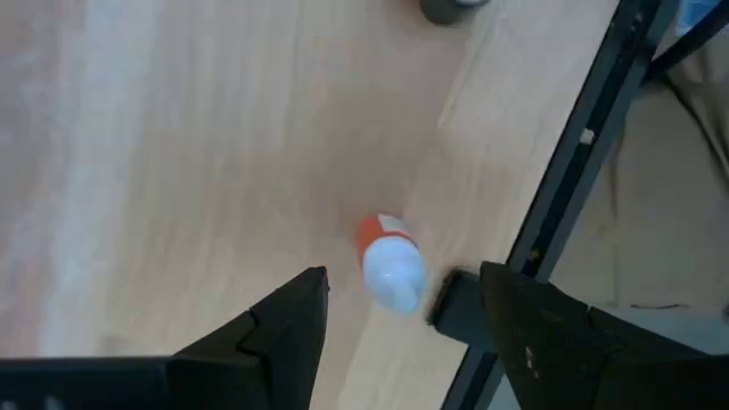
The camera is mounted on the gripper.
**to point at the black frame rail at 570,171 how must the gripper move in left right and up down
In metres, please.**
0.06 m to the right / 0.02 m up

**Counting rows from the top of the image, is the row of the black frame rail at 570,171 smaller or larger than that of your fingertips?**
Smaller

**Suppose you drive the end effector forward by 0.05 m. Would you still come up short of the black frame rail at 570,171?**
No

